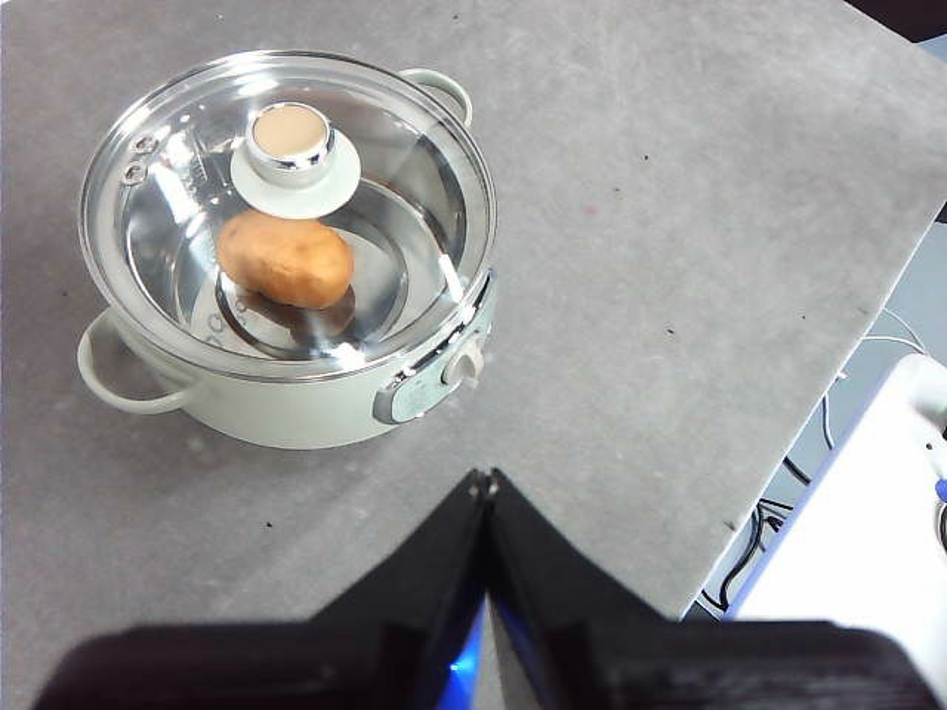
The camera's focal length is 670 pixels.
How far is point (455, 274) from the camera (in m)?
0.420
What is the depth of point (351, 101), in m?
0.460
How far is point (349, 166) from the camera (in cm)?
38.3
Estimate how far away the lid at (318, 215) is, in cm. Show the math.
Physical size ≈ 23.8 cm
Edges: (82, 215), (493, 215)
Size in pixels = 493 - 82 = 411 px
Depth = focal length × physical size / size in pixels = 670 × 23.8 / 411 = 38.8 cm
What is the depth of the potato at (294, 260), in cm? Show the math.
Physical size ≈ 8.9 cm
Edges: (217, 249), (353, 270)
Size in pixels = √((353 - 217)² + (270 - 249)²) = 138 px
Depth = focal length × physical size / size in pixels = 670 × 8.9 / 138 = 43.2 cm
